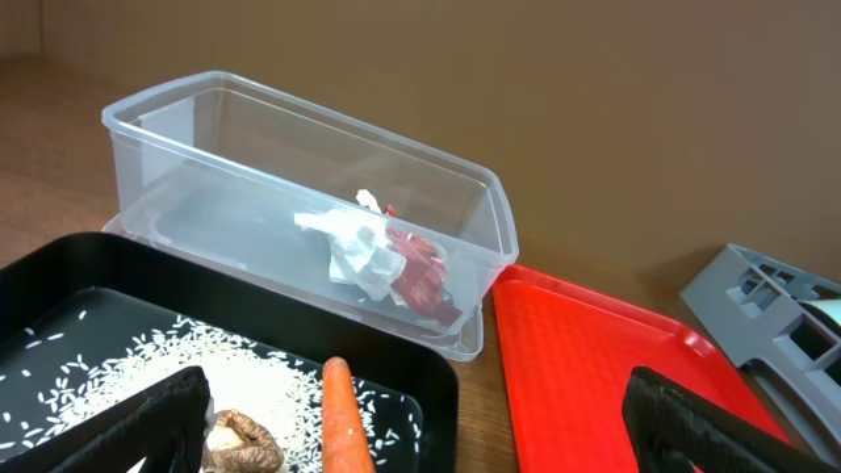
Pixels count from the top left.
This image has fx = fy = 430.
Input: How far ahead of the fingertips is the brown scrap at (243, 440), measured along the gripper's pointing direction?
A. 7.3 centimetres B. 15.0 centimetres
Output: A.
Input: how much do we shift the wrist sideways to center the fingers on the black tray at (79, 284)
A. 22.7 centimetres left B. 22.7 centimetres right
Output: A.
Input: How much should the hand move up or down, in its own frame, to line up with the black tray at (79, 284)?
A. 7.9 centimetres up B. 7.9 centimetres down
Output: B.
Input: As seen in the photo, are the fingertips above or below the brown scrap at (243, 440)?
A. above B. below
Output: A.
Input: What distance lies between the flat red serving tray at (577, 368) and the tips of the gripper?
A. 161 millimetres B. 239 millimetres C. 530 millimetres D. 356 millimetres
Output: D.
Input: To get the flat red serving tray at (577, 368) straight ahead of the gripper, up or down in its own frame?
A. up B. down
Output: B.
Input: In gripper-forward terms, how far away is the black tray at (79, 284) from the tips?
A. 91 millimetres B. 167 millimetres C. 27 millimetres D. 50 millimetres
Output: B.
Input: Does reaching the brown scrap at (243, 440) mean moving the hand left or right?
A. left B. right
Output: A.
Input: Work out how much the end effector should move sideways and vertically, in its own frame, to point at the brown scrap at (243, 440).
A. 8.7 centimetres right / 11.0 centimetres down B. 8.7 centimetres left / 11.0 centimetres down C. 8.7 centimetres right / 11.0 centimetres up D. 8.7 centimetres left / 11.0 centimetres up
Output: B.
